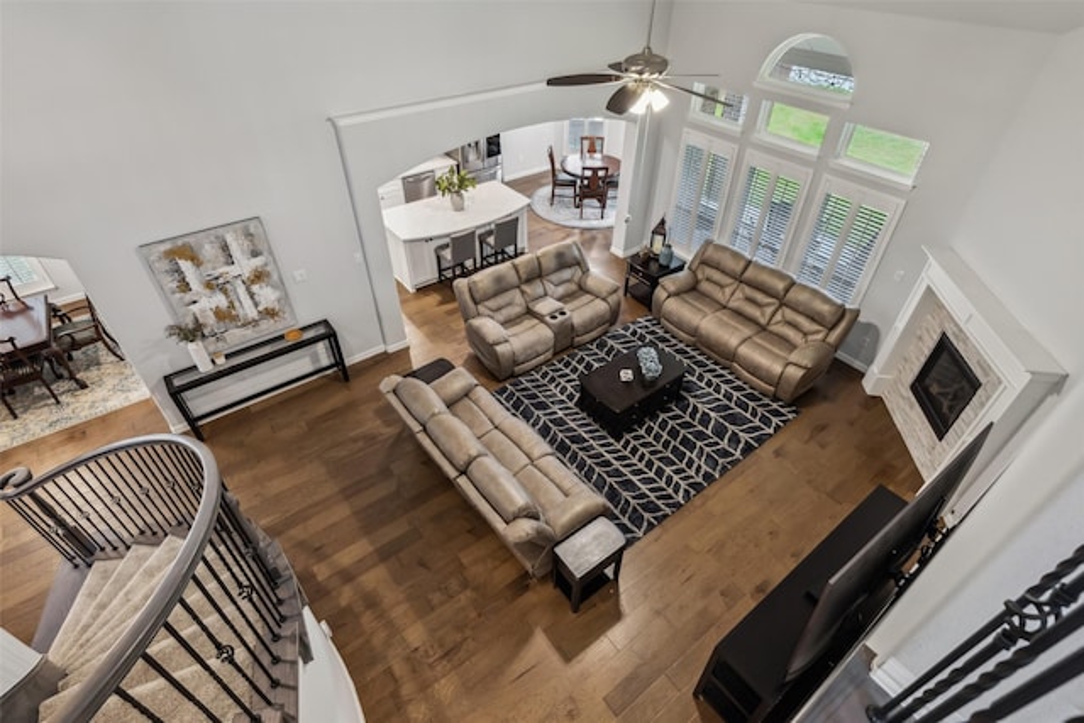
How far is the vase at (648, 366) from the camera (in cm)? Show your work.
Edges: (643, 346), (654, 380)
Actual size ≈ 38.4 cm
Apparent size = √((654 - 643)² + (380 - 346)²) = 36 px
Focal length ≈ 550 px
Depth = focal length · actual size / apparent size = 550 · 38.4 / 36 = 586.7 cm
